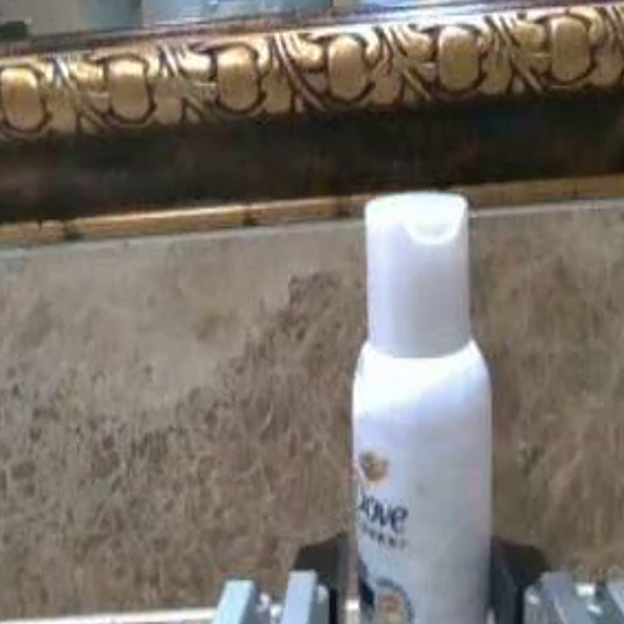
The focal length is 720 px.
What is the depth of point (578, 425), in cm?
28.2
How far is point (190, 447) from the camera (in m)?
0.290
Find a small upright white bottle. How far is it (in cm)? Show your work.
Location: (420, 433)
Edges: (352, 421), (491, 421)
Apparent span = 491 − 352 = 139 px
Real span ≈ 3.7 cm
Depth = focal length × real span / apparent span = 720 × 3.7 / 139 = 19.2 cm
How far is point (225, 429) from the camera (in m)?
0.289
